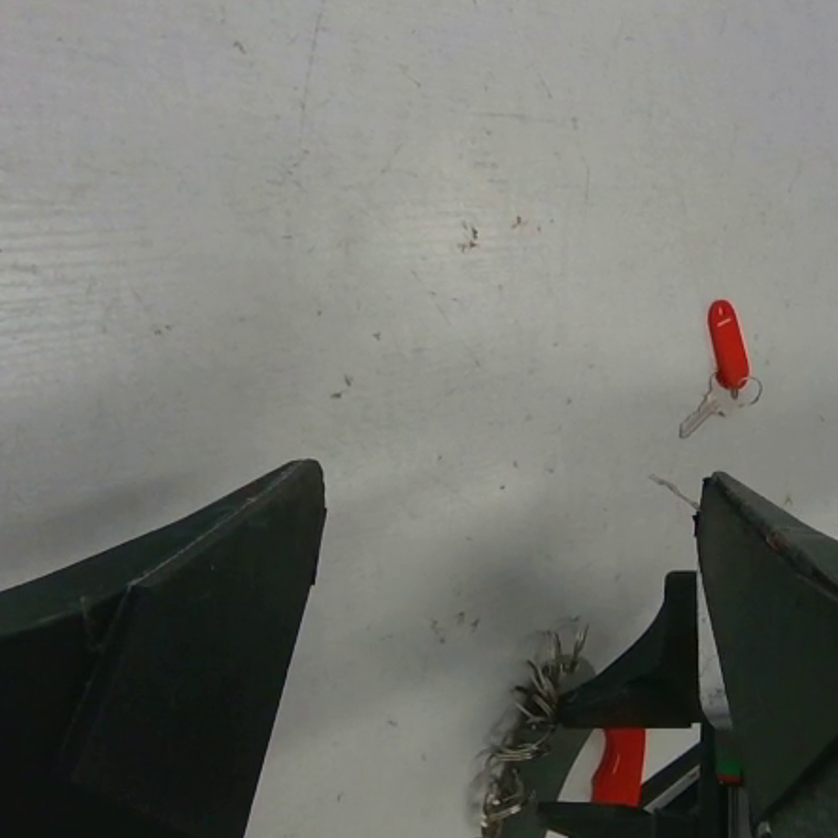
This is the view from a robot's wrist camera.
forward fingertip travel left to the red grip seen at (721, 318): 20.1cm
the red grip seen at (721, 318) horizontal side vs hand: right
